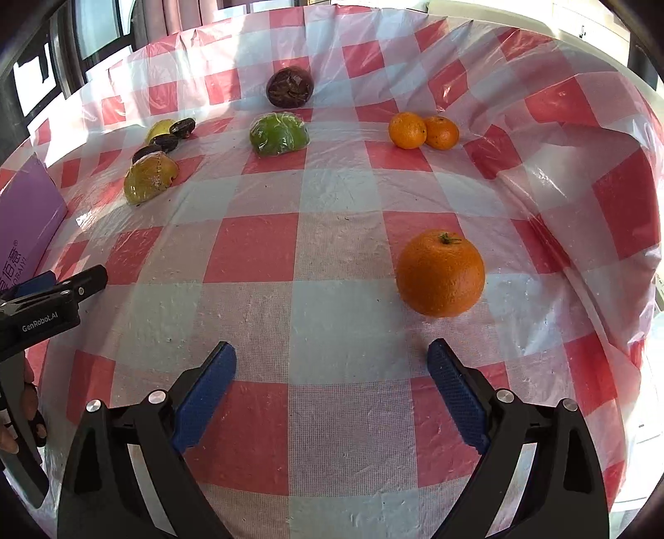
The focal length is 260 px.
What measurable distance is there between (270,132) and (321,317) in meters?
0.178

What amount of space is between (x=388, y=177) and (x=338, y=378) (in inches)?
6.25

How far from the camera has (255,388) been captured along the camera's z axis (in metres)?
0.108

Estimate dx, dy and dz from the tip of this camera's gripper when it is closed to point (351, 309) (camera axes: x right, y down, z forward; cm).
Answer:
(0.8, -1.9, 0.2)

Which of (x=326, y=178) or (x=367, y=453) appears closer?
(x=367, y=453)

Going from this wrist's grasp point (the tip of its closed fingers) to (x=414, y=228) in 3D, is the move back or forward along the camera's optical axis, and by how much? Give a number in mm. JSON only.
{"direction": "forward", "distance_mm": 34}

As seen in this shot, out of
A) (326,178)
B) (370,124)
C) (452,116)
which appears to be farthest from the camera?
(370,124)

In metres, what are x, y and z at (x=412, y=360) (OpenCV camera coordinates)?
(0.038, 0.041, 0.115)

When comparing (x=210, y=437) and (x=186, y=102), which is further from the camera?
(x=186, y=102)

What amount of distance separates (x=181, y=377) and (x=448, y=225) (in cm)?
17.9

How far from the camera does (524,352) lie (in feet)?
0.367

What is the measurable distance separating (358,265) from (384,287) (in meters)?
0.020

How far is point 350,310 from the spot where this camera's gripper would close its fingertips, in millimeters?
20

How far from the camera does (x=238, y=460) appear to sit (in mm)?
88

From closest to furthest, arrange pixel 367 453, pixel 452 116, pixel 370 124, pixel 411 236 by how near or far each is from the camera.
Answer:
pixel 367 453 → pixel 411 236 → pixel 452 116 → pixel 370 124

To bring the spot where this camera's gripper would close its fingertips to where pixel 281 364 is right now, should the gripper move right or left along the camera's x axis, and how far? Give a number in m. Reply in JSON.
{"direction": "left", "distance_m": 0.026}

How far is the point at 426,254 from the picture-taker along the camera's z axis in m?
0.105

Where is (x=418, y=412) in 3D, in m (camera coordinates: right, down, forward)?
(0.039, 0.063, 0.100)

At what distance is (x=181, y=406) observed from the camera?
6.5cm

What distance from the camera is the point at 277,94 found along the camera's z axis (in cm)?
26.8

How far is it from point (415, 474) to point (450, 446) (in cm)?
2.1

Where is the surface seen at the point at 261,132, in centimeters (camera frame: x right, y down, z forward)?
(-6.7, -13.3, 20.6)

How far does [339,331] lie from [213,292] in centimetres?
7.5

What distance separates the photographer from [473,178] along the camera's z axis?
0.201 m

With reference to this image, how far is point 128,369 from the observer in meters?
0.107

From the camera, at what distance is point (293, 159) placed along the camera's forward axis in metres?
0.213

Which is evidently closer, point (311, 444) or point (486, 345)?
point (311, 444)
